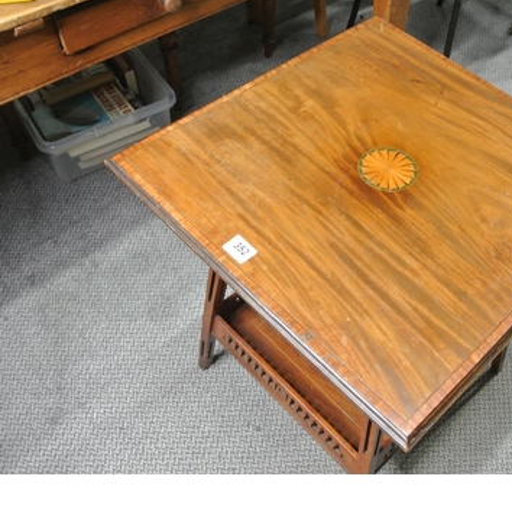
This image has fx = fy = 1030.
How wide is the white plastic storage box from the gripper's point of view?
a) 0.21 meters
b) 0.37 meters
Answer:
b
